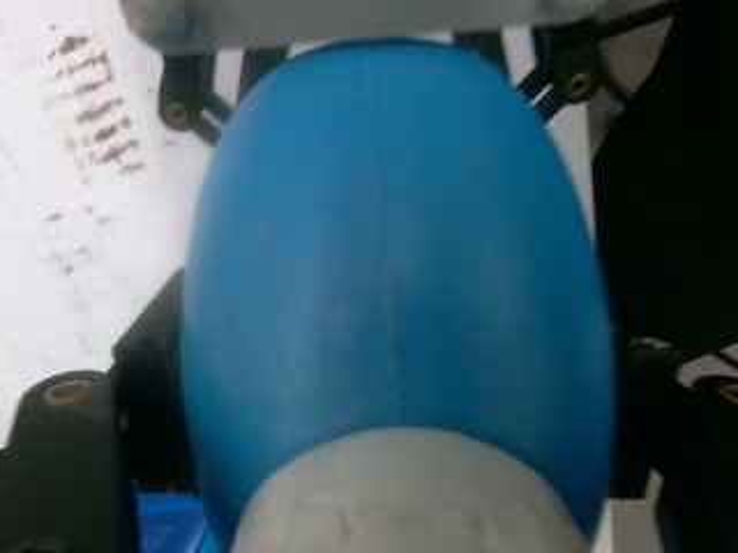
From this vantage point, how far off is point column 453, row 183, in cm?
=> About 7 cm.
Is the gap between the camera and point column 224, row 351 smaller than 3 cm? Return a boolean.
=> False
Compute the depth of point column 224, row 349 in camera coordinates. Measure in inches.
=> 3 in or so.
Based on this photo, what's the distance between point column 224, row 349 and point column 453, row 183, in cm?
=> Roughly 4 cm.
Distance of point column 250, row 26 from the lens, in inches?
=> 3 in.
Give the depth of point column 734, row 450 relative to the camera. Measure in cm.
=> Looks like 7 cm.
